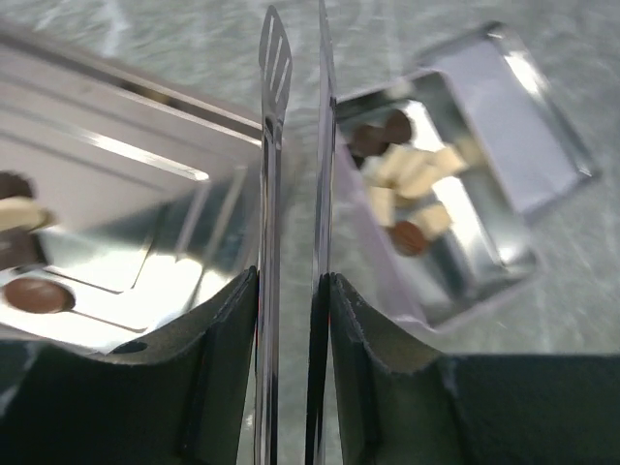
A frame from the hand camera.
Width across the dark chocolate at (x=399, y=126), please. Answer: 2.5 cm
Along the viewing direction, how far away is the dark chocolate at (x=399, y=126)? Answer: 32.6 cm
